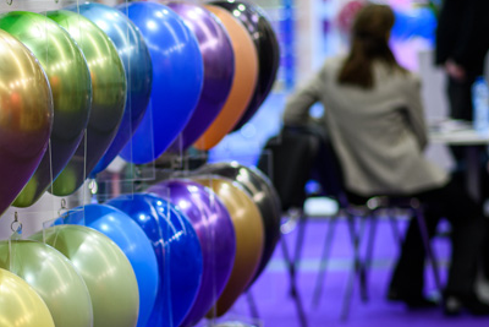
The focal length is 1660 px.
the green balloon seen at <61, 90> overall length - 0.30 meters
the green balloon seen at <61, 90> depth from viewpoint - 2.80 meters
